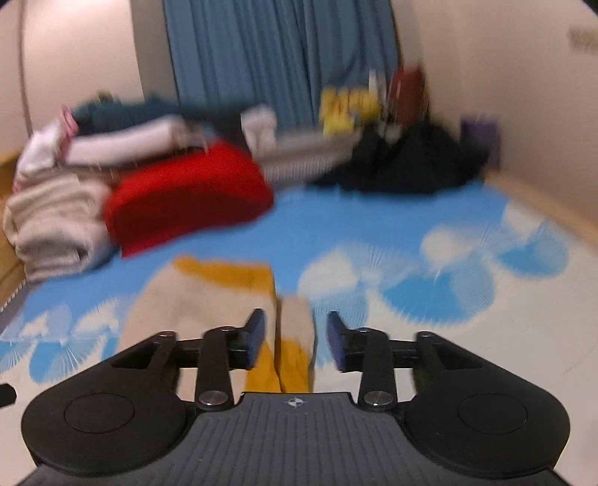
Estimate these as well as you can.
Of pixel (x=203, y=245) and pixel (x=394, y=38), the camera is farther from pixel (x=394, y=38).
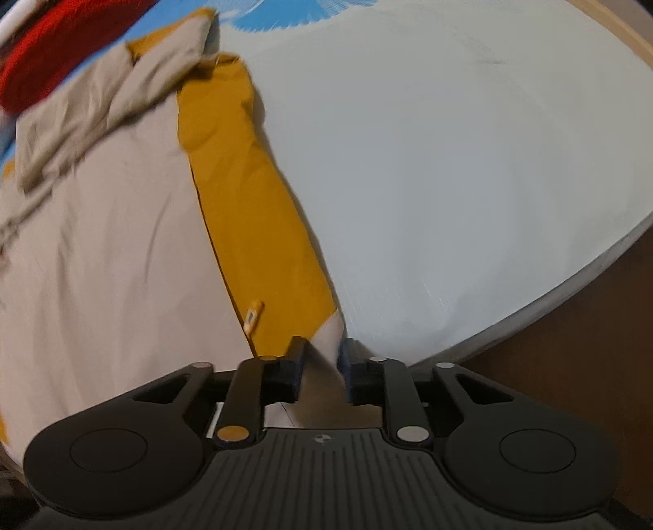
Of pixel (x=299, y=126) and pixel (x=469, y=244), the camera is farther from pixel (x=299, y=126).
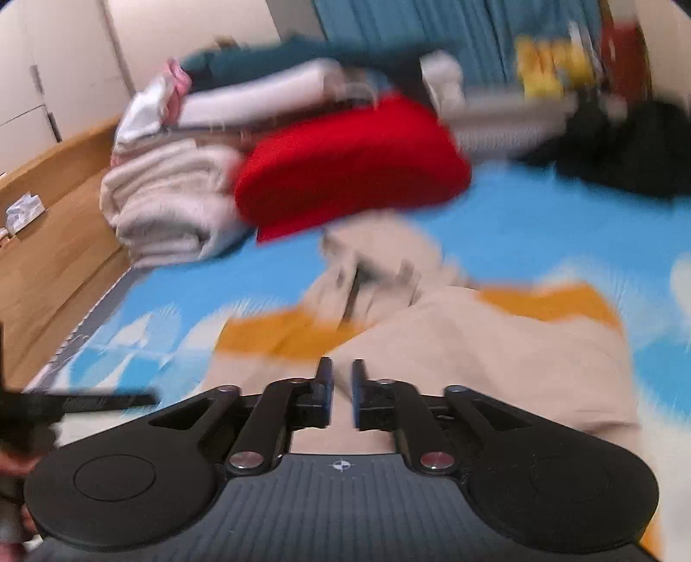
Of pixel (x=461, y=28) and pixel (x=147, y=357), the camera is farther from pixel (x=461, y=28).
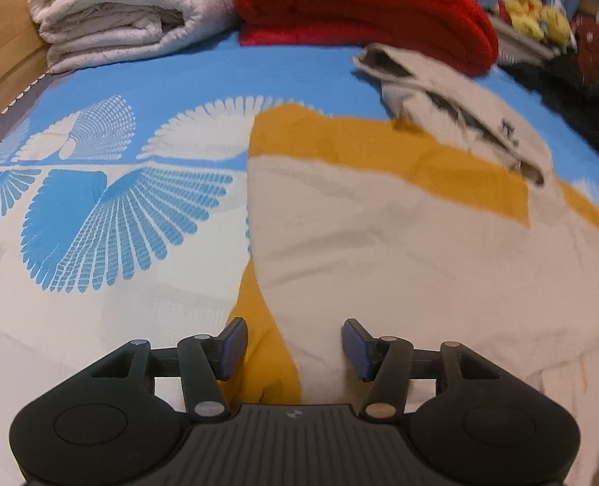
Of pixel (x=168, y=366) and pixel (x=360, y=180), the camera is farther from pixel (x=360, y=180).
